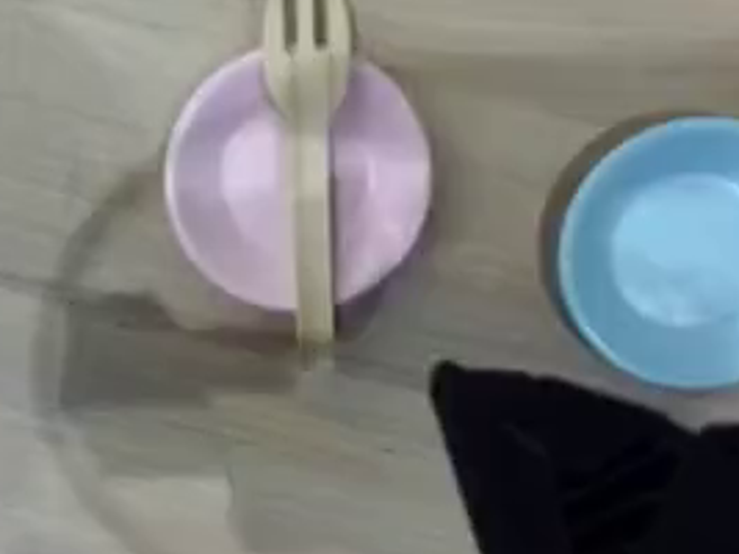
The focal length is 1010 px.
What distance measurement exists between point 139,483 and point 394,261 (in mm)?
109

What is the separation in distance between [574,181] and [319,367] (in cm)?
9.5

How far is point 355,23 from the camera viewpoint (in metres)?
0.310

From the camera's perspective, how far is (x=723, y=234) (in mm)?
320

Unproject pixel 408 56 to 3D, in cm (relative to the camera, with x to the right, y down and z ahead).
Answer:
(1.1, -6.6, 31.2)

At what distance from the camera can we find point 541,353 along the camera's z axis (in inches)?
12.86

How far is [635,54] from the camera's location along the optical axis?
318 millimetres

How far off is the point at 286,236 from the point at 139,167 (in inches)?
2.00

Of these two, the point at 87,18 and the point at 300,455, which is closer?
the point at 87,18

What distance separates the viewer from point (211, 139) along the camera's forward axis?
0.993 ft

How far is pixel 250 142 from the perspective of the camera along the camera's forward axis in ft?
1.004

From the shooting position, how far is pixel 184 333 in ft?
1.040

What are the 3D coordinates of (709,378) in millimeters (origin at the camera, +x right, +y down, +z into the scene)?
(98, 30, 319)

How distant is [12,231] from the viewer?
0.309 metres

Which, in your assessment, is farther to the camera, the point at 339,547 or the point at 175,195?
the point at 339,547

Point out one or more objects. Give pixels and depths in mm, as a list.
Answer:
- pink plate [247,178]: 307 mm
- blue plate [698,250]: 320 mm
- fork [305,148]: 306 mm

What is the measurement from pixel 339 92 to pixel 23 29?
100 mm
